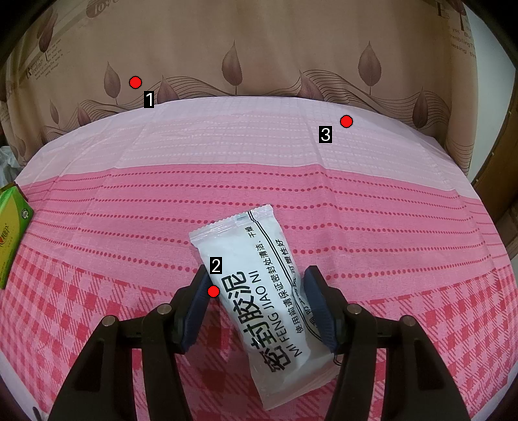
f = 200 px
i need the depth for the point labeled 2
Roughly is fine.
Close to 111 mm.
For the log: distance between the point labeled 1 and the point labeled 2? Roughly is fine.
426 mm
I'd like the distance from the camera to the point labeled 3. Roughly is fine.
Estimated at 261 mm.
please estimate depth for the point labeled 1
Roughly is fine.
I'd estimate 279 mm.
